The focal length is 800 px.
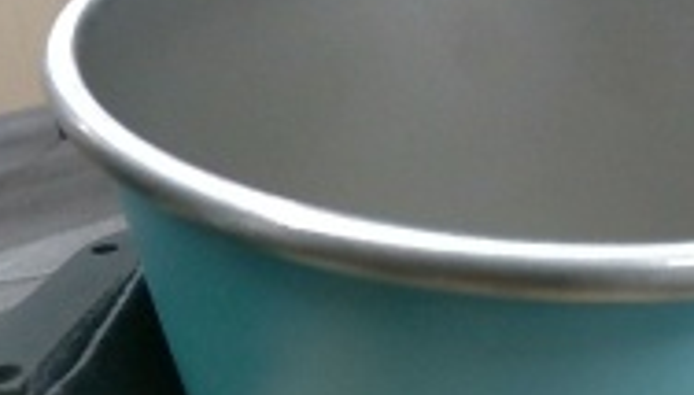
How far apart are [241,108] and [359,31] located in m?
0.023

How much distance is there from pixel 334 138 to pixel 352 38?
1.4 centimetres

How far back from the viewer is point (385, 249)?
45mm

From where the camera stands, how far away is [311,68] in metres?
0.109

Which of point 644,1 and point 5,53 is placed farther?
point 5,53

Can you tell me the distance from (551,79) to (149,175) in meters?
0.080

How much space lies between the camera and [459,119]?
0.409ft

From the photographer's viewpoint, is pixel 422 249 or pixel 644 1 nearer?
pixel 422 249

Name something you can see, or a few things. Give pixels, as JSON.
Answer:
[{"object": "teal cup", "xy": [533, 374]}]

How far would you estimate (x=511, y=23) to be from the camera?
0.117m

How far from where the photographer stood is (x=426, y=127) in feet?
0.407

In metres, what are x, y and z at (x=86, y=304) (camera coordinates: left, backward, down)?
(0.025, -0.080, 0.010)

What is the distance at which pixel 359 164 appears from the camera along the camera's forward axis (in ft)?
0.396

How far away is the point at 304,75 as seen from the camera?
4.27 inches

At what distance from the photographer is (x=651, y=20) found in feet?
0.345

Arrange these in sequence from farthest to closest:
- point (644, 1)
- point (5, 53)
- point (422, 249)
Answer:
1. point (5, 53)
2. point (644, 1)
3. point (422, 249)

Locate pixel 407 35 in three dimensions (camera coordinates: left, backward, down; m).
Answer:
(-0.009, -0.116, -0.024)
